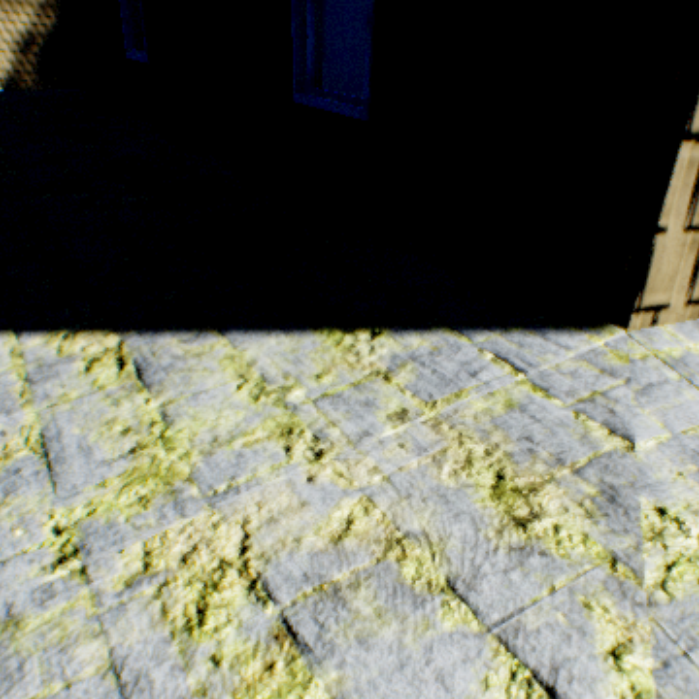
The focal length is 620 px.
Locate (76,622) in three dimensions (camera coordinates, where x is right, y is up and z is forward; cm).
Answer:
(-63, -64, 144)

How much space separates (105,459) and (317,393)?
2.27ft

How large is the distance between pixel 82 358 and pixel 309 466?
126cm

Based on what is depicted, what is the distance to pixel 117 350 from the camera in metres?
2.67

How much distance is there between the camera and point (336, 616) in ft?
4.39

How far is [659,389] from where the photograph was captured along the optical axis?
200 centimetres

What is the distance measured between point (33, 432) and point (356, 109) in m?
2.61

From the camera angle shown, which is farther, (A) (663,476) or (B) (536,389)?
(B) (536,389)

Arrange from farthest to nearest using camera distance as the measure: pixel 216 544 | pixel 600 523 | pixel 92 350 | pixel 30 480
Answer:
pixel 92 350
pixel 30 480
pixel 216 544
pixel 600 523

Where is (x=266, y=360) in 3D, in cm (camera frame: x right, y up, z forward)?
(-30, -6, 245)

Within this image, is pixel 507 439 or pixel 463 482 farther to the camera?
pixel 507 439

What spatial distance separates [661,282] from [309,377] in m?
1.36

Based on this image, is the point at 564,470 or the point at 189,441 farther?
the point at 189,441

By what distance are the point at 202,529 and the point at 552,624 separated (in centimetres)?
94

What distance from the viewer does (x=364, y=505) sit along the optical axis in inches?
65.1

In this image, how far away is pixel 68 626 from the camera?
1.44 m

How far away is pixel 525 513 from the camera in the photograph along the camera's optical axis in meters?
1.54

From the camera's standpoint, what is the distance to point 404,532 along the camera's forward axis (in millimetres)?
1541

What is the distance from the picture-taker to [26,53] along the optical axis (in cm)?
2560

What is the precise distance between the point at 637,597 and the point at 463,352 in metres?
1.21

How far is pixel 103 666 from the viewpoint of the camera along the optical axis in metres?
1.32

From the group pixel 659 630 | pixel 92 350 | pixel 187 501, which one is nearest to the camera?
pixel 659 630

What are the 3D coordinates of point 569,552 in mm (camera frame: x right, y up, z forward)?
(536, -493, 1398)
